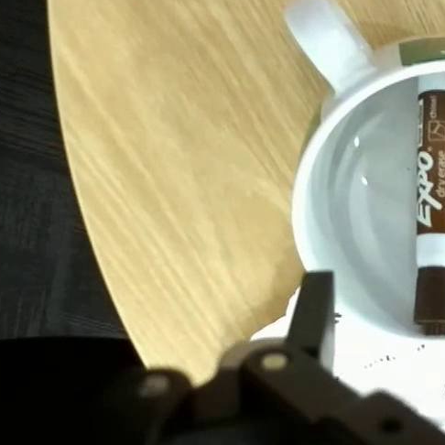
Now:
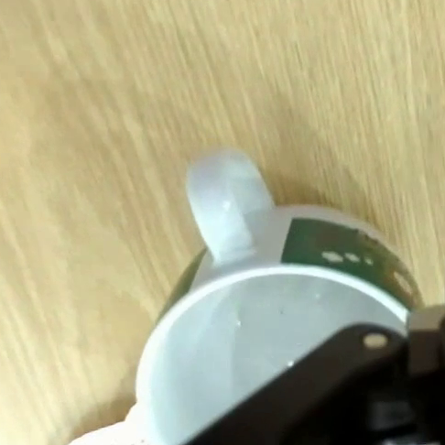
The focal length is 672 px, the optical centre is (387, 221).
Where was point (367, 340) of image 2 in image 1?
on the gripper
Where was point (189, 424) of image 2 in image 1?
[353, 279]
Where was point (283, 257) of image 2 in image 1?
[404, 63]
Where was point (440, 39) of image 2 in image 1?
out of view
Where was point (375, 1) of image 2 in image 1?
out of view
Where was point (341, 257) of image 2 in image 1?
out of view
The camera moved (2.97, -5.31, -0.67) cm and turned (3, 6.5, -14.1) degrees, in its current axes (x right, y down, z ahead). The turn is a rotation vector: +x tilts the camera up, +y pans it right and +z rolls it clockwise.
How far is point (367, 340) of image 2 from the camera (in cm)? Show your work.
Same point in image 1: it moves with the camera, so can't triangulate
Depth by eye ≈ 12.0 cm
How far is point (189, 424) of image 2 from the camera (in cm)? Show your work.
Same point in image 1: (353, 279)
Lens distortion: small
With the camera's turn undone = (353, 279) rotated by (-3, -6.5, 14.1) degrees = (258, 296)
Disparity in y = 296 - 424 = -128 px
Pixels from centre = 296 - 221 = 75 px
Depth = (focal length · move down - pixels from centre · move ahead) / disparity = (672 · (-5.31) - 75 · (-0.67)) / (-128) = (-3568.32 - (-50.25)) / (-128) = -3518.07 / (-128) = 27.5 cm
